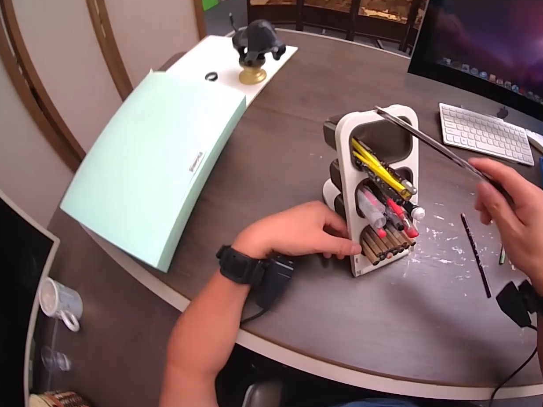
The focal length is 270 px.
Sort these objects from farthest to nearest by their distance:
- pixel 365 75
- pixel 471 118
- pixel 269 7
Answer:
pixel 269 7, pixel 365 75, pixel 471 118

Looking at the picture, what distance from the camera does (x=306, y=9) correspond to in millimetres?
1826

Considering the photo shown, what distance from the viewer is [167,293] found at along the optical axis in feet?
1.27

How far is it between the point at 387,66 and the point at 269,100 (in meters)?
0.36

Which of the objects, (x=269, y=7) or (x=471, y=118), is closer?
(x=471, y=118)

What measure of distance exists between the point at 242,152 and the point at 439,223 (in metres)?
0.38

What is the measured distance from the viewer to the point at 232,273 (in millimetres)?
314

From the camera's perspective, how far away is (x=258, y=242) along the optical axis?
0.32m

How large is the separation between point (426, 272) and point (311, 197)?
0.23 metres

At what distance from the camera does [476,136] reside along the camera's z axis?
0.46 m

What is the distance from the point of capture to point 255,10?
6.150 ft

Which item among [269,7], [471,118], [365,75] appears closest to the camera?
[471,118]

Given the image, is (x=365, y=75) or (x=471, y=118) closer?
(x=471, y=118)

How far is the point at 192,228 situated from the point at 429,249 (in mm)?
391

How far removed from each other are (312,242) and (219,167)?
252 millimetres

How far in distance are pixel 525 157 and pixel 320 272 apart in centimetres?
56.6

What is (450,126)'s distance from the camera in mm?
482

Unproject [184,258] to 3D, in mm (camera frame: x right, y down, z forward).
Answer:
(-140, 87, 408)

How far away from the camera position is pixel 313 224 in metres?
0.32

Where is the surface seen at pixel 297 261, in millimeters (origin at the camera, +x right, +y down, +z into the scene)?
(36, 86, 395)

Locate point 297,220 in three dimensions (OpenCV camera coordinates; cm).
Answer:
(3.0, 2.0, 31.8)

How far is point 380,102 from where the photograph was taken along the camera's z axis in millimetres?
554
